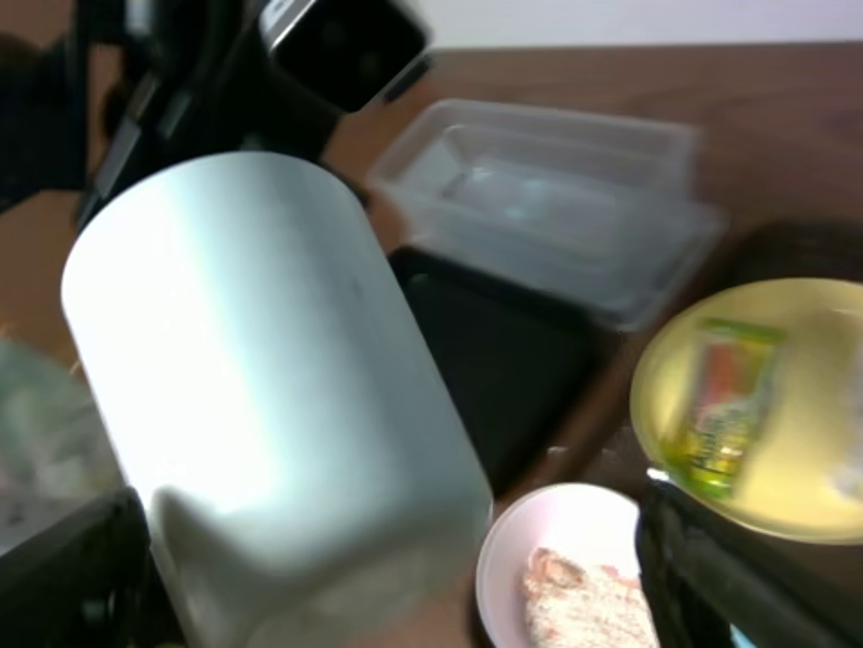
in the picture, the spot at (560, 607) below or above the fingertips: below
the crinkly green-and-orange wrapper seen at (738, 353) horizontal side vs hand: right
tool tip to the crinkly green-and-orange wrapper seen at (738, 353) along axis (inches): 12
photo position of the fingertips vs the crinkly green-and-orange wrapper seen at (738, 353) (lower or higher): lower
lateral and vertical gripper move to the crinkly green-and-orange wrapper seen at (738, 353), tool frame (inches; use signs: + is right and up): 10, -5
